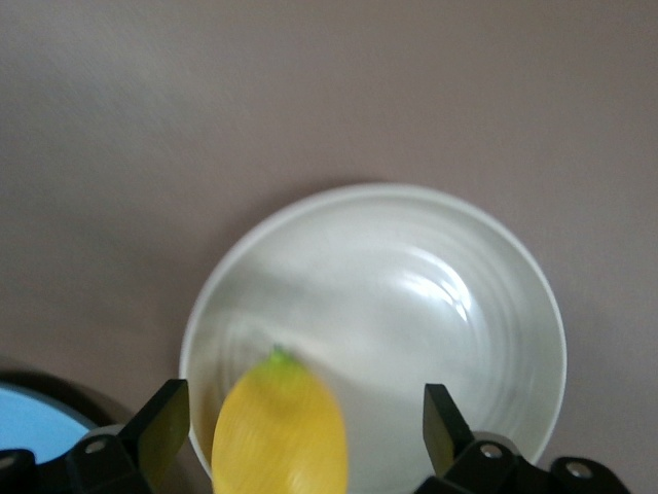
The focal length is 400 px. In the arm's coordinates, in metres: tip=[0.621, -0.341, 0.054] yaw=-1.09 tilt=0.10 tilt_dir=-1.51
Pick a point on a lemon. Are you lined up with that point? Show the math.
Lemon: pixel (281, 431)
Spot straight below the gripper: (304, 355)
Offset right in the picture ≈ -0.011 m
Offset up in the picture ≈ -0.016 m
Picture right, in the arm's axes = (cos(yaw), sin(yaw)) = (cos(-1.09), sin(-1.09)) = (0.462, -0.887)
Picture up, in the arm's axes = (-sin(yaw), cos(yaw)) = (0.887, 0.462)
Move = offset right × picture right + offset up × picture up = -0.011 × (0.462, -0.887) + (-0.016) × (0.887, 0.462) = (-0.019, 0.002) m
New position = tip + move = (0.621, -0.341) + (-0.019, 0.002) = (0.602, -0.339) m
Length of the move = √((-0.019)² + 0.002²) = 0.019 m
Lined up (within 0.02 m)? 0.019 < 0.02, so yes
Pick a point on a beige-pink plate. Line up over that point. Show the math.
Beige-pink plate: pixel (411, 288)
Spot straight below the gripper: (304, 355)
Offset right in the picture ≈ 0.059 m
Offset up in the picture ≈ 0.035 m
Picture right, in the arm's axes = (cos(yaw), sin(yaw)) = (cos(-1.09), sin(-1.09)) = (0.462, -0.887)
Picture up, in the arm's axes = (-sin(yaw), cos(yaw)) = (0.887, 0.462)
Move = offset right × picture right + offset up × picture up = 0.059 × (0.462, -0.887) + 0.035 × (0.887, 0.462) = (0.058, -0.036) m
New position = tip + move = (0.621, -0.341) + (0.058, -0.036) = (0.679, -0.377) m
Length of the move = √(0.058² + (-0.036)²) = 0.068 m
Lined up to begin with (within 0.02 m)? 0.068 ≥ 0.02, so no
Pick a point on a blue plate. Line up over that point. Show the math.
Blue plate: pixel (32, 422)
Spot straight below the gripper: (304, 355)
Offset right in the picture ≈ -0.142 m
Offset up in the picture ≈ -0.030 m
Picture right, in the arm's axes = (cos(yaw), sin(yaw)) = (cos(-1.09), sin(-1.09)) = (0.462, -0.887)
Picture up, in the arm's axes = (-sin(yaw), cos(yaw)) = (0.887, 0.462)
Move = offset right × picture right + offset up × picture up = -0.142 × (0.462, -0.887) + (-0.030) × (0.887, 0.462) = (-0.092, 0.112) m
New position = tip + move = (0.621, -0.341) + (-0.092, 0.112) = (0.529, -0.229) m
Length of the move = √((-0.092)² + 0.112²) = 0.145 m
Lined up to begin with (within 0.02 m)? 0.145 ≥ 0.02, so no
